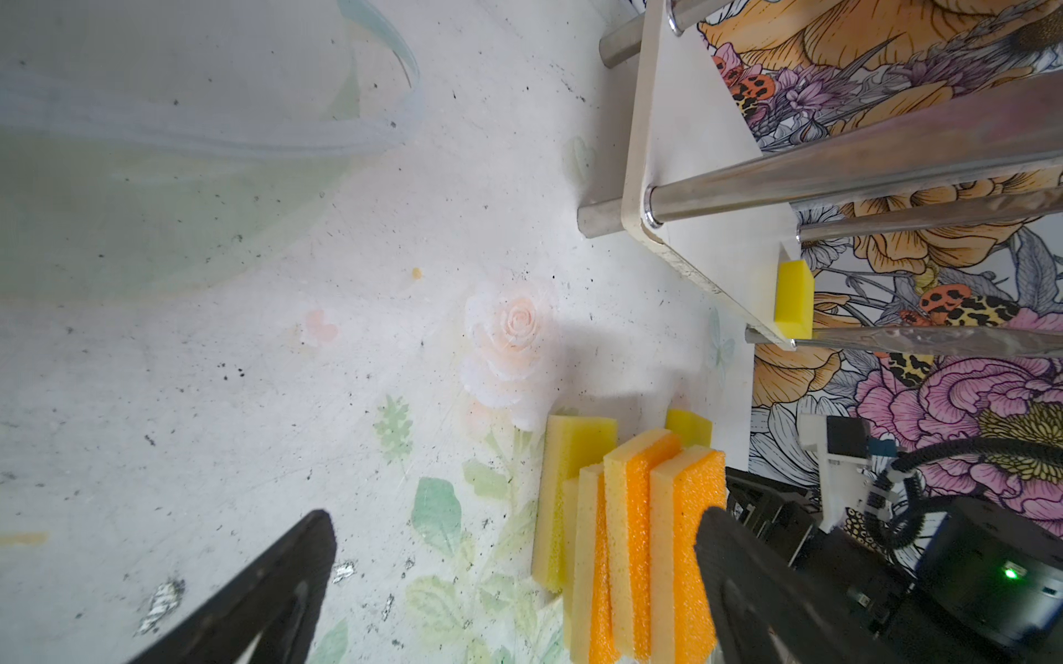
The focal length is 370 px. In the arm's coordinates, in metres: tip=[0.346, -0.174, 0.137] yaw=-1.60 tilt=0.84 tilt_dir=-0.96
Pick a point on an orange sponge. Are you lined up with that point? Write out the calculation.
Orange sponge: pixel (688, 482)
Spot straight below the gripper: (352, 425)
Error right in the picture ≈ 0.152 m
Error up in the picture ≈ -0.039 m
Picture right, in the arm's axes = (cos(yaw), sin(yaw)) = (cos(-1.60), sin(-1.60)) = (-0.029, -1.000)
Picture up, in the arm's axes = (-sin(yaw), cos(yaw)) = (1.000, -0.029)
Move = error right × picture right + error up × picture up = 0.152 × (-0.029, -1.000) + (-0.039) × (1.000, -0.029) = (-0.043, -0.151) m
Target = tip + move = (0.346, -0.174) + (-0.043, -0.151) = (0.303, -0.325) m
Distance to move = √((-0.043)² + (-0.151)²) = 0.157 m
Lined up (within 0.02 m)? 0.157 ≥ 0.02, so no
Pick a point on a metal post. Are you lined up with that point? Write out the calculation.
Metal post: pixel (622, 42)
Spot straight below the gripper: (352, 425)
Error right in the picture ≈ 0.229 m
Error up in the picture ≈ 0.281 m
Picture right, in the arm's axes = (cos(yaw), sin(yaw)) = (cos(-1.60), sin(-1.60)) = (-0.029, -1.000)
Picture up, in the arm's axes = (-sin(yaw), cos(yaw)) = (1.000, -0.029)
Move = error right × picture right + error up × picture up = 0.229 × (-0.029, -1.000) + 0.281 × (1.000, -0.029) = (0.274, -0.237) m
Target = tip + move = (0.346, -0.174) + (0.274, -0.237) = (0.620, -0.411) m
Distance to move = √(0.274² + (-0.237)²) = 0.362 m
Lined up (within 0.02 m)? 0.362 ≥ 0.02, so no
